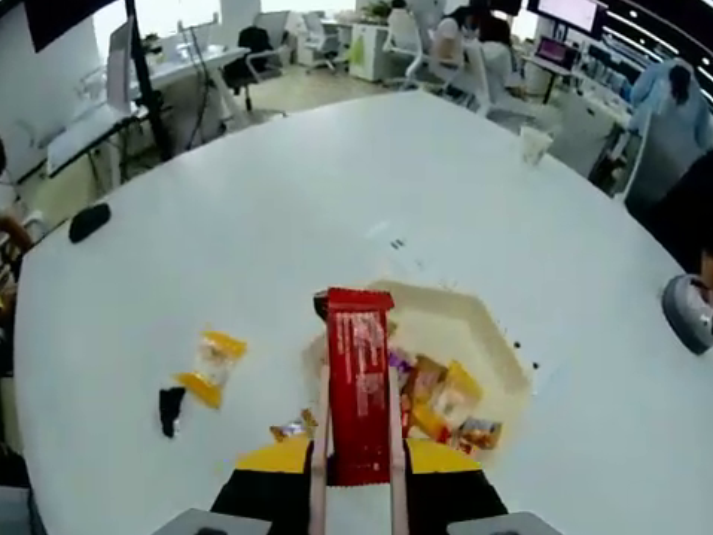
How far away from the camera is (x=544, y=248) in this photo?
1.423 ft

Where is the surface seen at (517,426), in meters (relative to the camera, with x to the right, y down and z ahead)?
(0.162, 0.157, 0.257)

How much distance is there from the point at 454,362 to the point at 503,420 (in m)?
0.077

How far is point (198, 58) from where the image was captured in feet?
5.020

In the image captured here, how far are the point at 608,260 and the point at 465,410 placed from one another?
422mm

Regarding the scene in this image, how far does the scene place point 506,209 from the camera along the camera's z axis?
0.489 metres

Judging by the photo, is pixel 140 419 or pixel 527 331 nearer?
pixel 140 419

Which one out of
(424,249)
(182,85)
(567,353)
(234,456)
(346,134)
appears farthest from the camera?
(182,85)

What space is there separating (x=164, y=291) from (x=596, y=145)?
2.555 m

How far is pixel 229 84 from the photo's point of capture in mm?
1784

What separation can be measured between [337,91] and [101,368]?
11.152ft

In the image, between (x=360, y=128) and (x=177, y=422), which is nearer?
(x=177, y=422)

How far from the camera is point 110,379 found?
26.2cm

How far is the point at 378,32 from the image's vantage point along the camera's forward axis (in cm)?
280.7

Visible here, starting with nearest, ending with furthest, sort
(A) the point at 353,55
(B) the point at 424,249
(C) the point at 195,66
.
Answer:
(B) the point at 424,249 → (C) the point at 195,66 → (A) the point at 353,55

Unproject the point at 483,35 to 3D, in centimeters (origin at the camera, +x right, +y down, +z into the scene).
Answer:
(77.5, -148.0, 146.5)

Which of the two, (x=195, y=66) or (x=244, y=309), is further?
(x=195, y=66)

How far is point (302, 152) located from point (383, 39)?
334.0cm

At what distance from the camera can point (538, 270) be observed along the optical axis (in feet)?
1.311

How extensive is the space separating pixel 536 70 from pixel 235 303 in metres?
2.851

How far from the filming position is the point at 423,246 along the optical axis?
0.414 metres

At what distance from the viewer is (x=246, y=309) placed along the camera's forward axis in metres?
0.337

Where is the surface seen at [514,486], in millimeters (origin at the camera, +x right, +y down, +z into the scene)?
(149, 202, 216)
